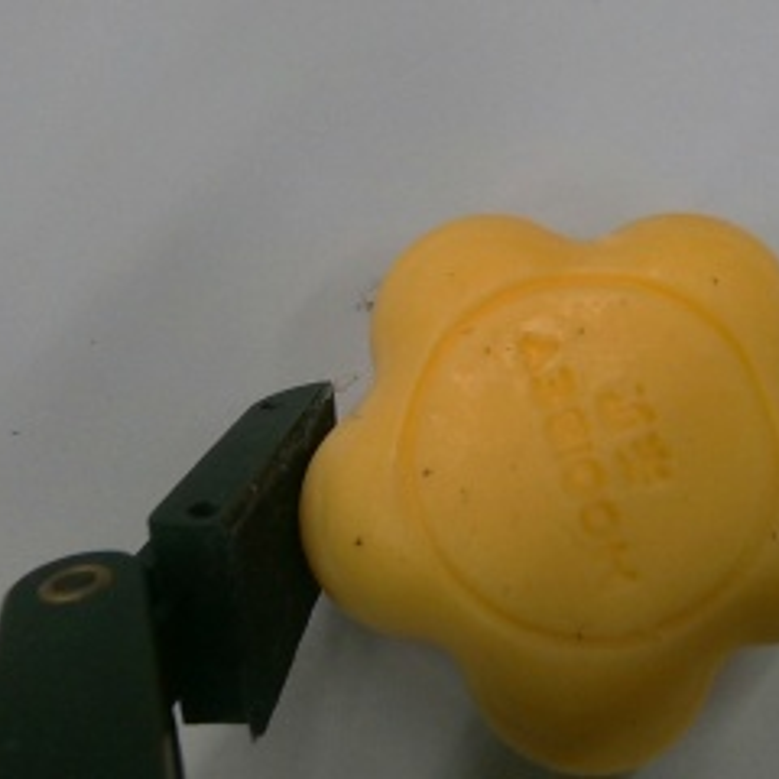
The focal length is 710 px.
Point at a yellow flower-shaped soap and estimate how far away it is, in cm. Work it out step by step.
Pixel: (592, 498)
Endpoints: (417, 248), (726, 653)
Size in pixels = √((726 − 417)² + (653 − 248)²) = 509 px
True size ≈ 4.9 cm
Depth = focal length × true size / size in pixels = 710 × 4.9 / 509 = 6.8 cm
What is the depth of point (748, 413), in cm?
6.5
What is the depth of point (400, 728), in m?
0.102
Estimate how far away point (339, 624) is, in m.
0.105
